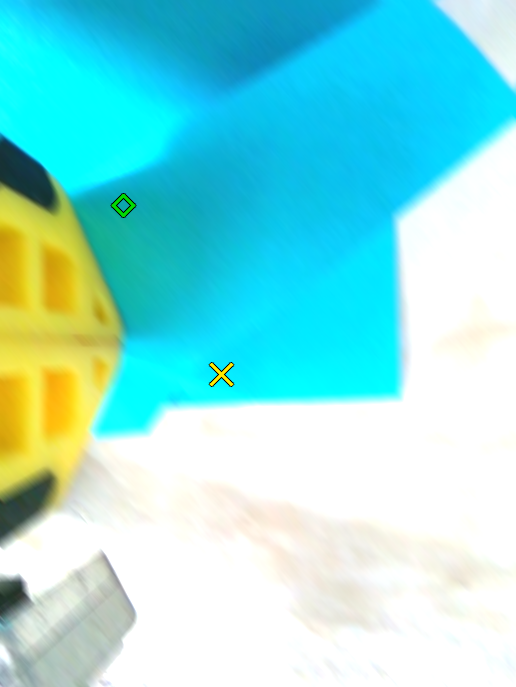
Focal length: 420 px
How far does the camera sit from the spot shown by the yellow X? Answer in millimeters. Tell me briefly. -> About 98 millimeters.
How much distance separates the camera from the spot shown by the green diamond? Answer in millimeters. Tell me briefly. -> Somewhere near 70 millimeters.
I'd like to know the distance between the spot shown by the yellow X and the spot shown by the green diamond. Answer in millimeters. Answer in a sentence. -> The distance is about 43 millimeters.
